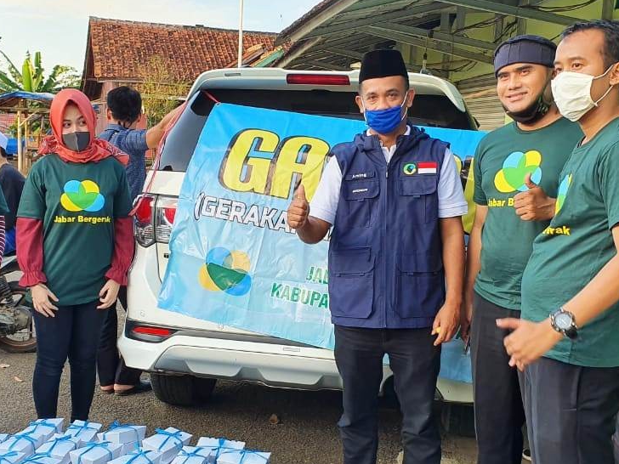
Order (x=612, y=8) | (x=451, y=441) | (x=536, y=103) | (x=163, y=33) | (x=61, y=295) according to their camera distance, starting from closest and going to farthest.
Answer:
1. (x=536, y=103)
2. (x=61, y=295)
3. (x=451, y=441)
4. (x=612, y=8)
5. (x=163, y=33)

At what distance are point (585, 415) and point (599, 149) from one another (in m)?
0.79

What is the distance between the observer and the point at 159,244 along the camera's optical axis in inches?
146

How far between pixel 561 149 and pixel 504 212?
0.32 meters

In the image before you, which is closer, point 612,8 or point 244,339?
point 244,339

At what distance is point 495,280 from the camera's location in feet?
9.58

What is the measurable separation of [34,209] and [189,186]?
0.81m

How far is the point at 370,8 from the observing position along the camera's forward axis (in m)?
7.12

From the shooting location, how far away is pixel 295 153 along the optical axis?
378cm

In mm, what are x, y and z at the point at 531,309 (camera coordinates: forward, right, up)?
(2257, 702, -249)

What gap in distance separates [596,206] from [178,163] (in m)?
2.28

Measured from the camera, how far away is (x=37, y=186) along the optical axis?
3566mm

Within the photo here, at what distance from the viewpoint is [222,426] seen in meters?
4.30

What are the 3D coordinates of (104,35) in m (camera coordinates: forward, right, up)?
(33.10, -9.73, 9.27)

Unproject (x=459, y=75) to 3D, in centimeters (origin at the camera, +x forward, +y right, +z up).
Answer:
(1089, 224, 235)

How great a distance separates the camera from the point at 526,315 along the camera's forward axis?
2290 millimetres

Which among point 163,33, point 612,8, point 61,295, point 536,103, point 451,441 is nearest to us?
point 536,103

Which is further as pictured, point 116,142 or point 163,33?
point 163,33

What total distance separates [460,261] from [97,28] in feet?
111

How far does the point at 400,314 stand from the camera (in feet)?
9.76

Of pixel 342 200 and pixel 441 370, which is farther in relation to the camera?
pixel 441 370

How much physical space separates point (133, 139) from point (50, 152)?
44.8 inches

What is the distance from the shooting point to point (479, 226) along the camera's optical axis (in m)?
3.10
